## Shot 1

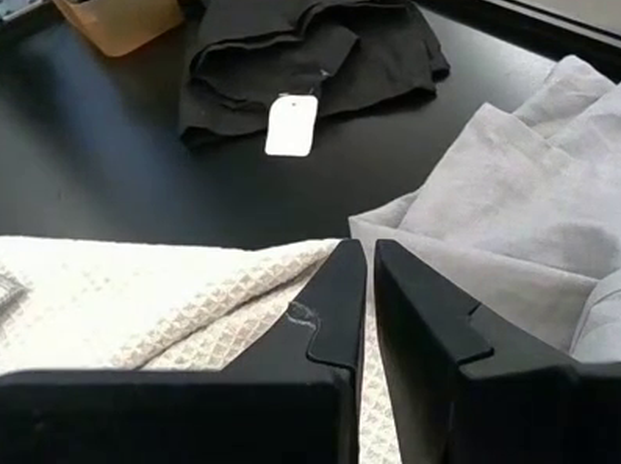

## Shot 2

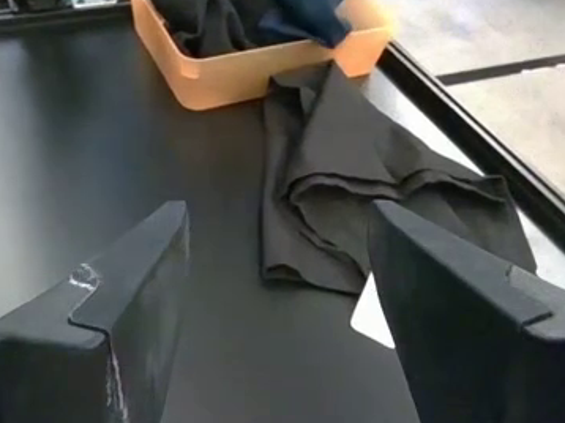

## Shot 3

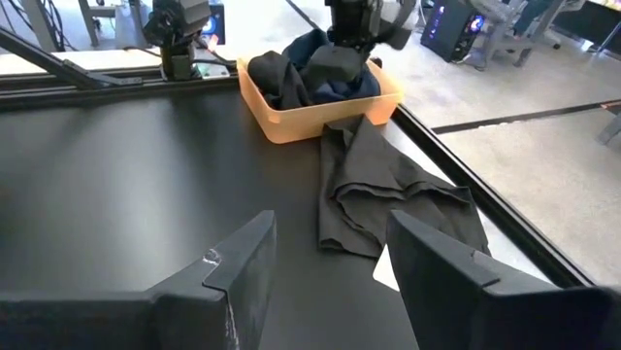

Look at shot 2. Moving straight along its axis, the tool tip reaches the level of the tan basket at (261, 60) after 39 centimetres.
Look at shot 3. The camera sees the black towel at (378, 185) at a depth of 42 centimetres.
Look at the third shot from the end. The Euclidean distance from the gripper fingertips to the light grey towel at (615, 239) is 18 centimetres.
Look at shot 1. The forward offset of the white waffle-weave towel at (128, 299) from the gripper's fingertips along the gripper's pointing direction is 16 centimetres.
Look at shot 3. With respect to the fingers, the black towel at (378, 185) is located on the right.
